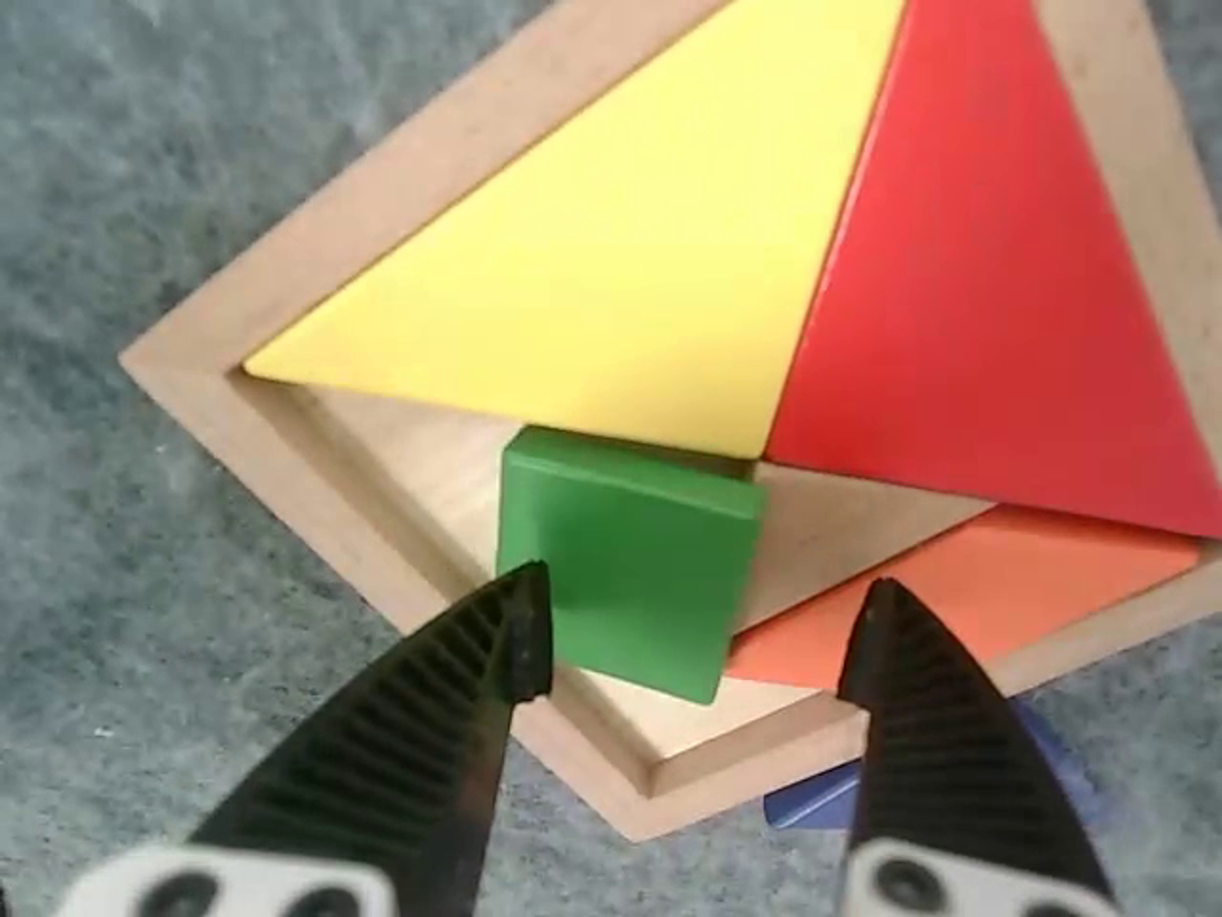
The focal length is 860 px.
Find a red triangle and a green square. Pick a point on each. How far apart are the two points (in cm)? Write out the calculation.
Red triangle: at (993, 285), depth ≈ 10.9 cm
Green square: at (627, 562), depth ≈ 12.7 cm
Difference across the image ≈ 5.9 cm
Depth difference = 12.7 - 10.9 = 1.8 cm
Distance = √(difference across the image² + depth difference²) = √(5.9² + 1.8²) = 6.2 cm
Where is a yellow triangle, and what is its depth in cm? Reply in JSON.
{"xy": [611, 285], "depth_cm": 11.2}
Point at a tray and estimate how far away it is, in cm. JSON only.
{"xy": [285, 453], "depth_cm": 12.5}
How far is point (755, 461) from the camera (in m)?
0.13
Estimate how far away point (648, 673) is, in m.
0.14
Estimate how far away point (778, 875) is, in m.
0.18
